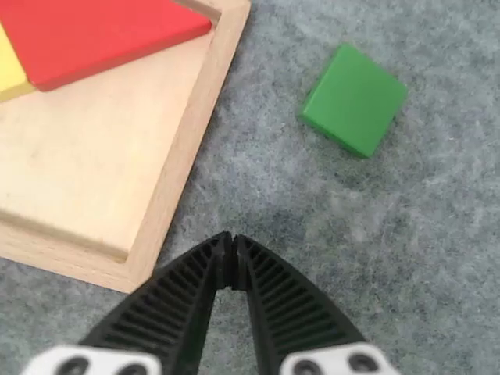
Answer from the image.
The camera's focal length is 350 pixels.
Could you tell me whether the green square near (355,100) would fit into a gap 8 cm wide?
Yes
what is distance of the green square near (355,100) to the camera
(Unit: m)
0.149 m
